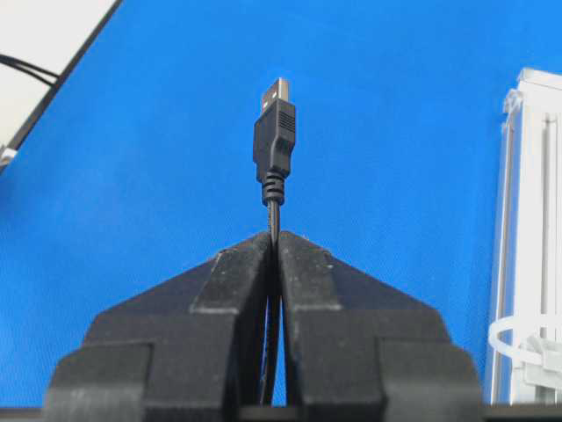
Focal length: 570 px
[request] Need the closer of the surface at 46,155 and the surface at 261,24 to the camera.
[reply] surface at 46,155
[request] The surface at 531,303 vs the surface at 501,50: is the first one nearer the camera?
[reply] Yes.
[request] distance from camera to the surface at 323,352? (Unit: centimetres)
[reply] 8.2
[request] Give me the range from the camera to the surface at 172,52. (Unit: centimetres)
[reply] 34.8
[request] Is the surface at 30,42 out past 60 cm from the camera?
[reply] No.
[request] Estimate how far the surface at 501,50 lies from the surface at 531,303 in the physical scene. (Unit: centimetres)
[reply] 18.8
